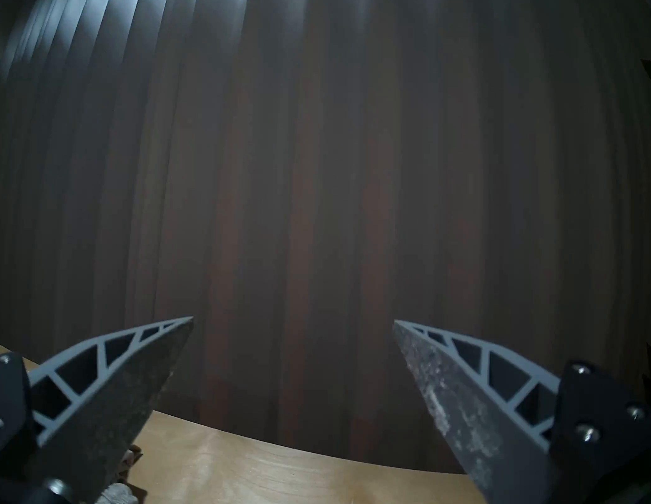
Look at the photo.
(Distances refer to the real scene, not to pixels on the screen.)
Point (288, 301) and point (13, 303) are one hundred forty-eight centimetres apart.
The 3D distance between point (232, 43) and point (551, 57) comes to one hundred five centimetres.
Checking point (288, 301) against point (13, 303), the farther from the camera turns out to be point (13, 303).
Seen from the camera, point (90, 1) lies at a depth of one hundred fifteen centimetres.
